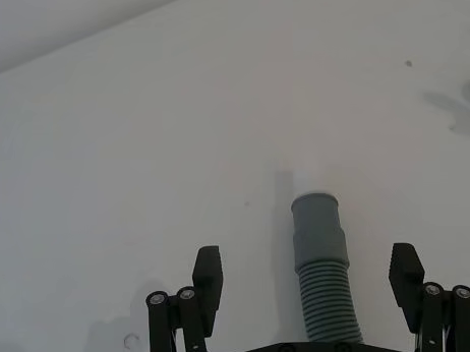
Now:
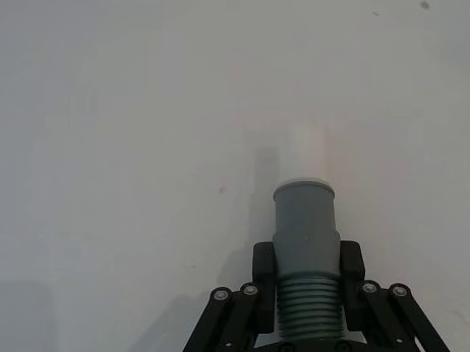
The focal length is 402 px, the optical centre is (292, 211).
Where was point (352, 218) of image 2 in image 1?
[351, 224]
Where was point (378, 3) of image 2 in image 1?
[372, 63]
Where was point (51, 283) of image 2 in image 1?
[118, 272]
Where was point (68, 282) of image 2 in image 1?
[131, 272]
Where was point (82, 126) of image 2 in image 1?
[140, 157]
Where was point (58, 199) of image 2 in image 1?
[122, 211]
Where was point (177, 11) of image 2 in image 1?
[213, 70]
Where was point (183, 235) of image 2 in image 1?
[219, 237]
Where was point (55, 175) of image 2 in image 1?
[119, 193]
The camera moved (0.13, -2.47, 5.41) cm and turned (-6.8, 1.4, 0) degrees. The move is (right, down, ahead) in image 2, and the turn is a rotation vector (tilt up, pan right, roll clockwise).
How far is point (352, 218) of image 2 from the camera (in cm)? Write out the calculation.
In image 1: (351, 224)
Lens distortion: small
Without the rotation = (351, 224) rotated by (6.8, -1.4, 0) degrees = (341, 176)
Shift in y = 176 - 218 = -42 px
Pixels from centre = 176 - 211 = -35 px
Depth = (focal length * move down - pixels from centre * move ahead) / shift = (402 * (-2.47) - (-35) * 5.41) / (-42) = (-992.94 - (-189.35)) / (-42) = -803.59 / (-42) = 19.1 cm
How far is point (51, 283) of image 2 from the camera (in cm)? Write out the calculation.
In image 1: (118, 272)
Lens distortion: small
Without the rotation = (118, 272) rotated by (6.8, -1.4, 0) degrees = (108, 224)
Shift in y = 224 - 283 = -59 px
Pixels from centre = 224 - 211 = 13 px
Depth = (focal length * move down - pixels from centre * move ahead) / shift = (402 * (-2.47) - 13 * 5.41) / (-59) = (-992.94 - 70.33) / (-59) = -1063.27 / (-59) = 18.0 cm
